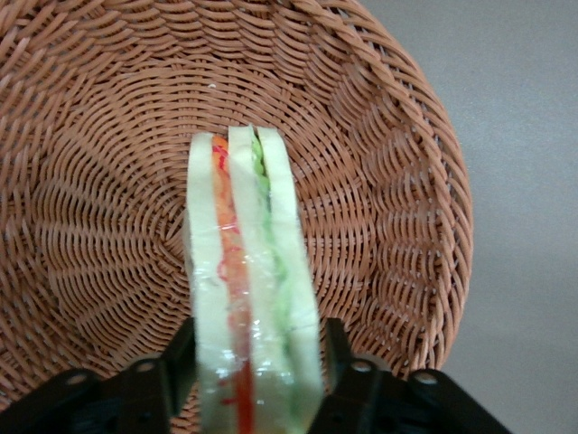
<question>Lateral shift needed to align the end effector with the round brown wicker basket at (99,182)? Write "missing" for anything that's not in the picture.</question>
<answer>10.5 centimetres left</answer>
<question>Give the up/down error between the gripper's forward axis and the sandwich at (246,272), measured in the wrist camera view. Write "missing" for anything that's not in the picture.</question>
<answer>3.5 centimetres up</answer>
